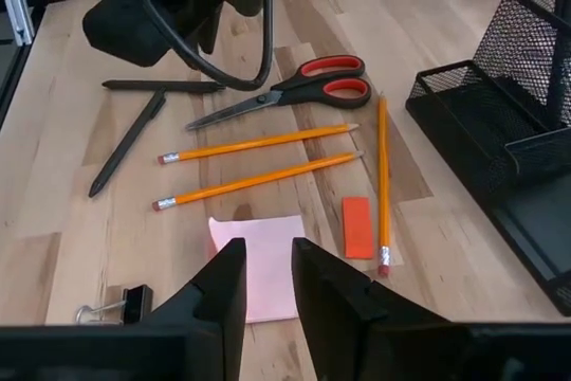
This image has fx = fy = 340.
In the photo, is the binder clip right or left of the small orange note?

Left

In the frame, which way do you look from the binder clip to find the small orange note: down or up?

Up

